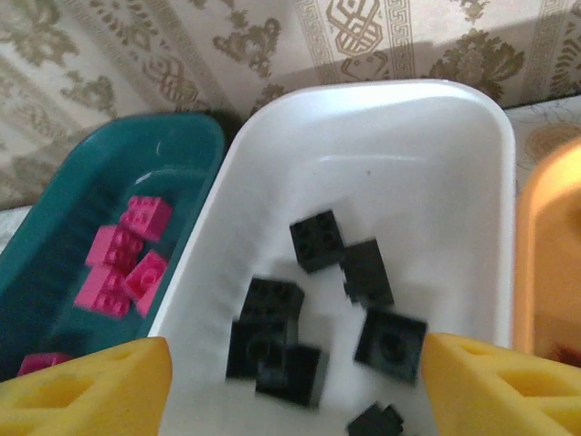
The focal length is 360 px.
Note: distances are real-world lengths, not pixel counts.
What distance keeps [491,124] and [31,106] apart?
0.347 metres

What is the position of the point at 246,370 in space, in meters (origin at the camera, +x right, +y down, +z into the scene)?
(-0.022, 0.077, 0.179)

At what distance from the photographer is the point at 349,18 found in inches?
8.80

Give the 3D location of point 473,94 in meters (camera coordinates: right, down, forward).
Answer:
(0.100, -0.067, 0.192)

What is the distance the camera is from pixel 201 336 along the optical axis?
21.4 cm

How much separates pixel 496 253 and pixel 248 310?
144mm

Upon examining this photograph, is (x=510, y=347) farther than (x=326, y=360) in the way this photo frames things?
No

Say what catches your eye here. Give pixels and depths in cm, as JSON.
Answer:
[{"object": "black legos", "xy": [317, 239], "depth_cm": 23.0}]

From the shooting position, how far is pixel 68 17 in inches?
9.10

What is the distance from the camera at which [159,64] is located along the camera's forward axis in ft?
0.849

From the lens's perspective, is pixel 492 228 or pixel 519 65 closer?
pixel 492 228

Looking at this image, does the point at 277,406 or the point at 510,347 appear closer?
the point at 510,347

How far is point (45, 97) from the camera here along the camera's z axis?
29.1 cm

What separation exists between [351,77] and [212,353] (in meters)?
0.213

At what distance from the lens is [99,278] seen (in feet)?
0.876

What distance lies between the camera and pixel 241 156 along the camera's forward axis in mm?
240

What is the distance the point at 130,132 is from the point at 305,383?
24.8 cm

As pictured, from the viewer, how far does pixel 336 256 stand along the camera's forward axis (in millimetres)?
225
